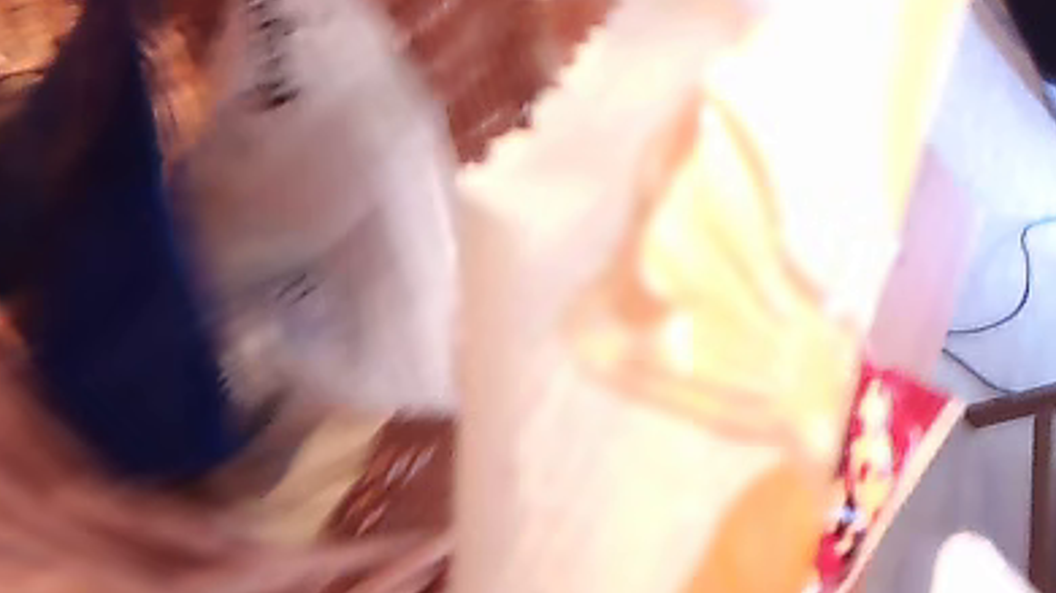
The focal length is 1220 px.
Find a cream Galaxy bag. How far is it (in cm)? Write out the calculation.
Position in the image: (678, 247)
Opposite edges: (461, 242), (858, 350)
Apparent span = √((858 - 461)² + (350 - 242)²) = 411 px
Actual span ≈ 2.6 cm
Depth = focal length × actual span / apparent span = 1220 × 2.6 / 411 = 7.7 cm
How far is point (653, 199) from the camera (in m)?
0.073
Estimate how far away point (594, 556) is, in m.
0.073
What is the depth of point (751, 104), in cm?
7.5
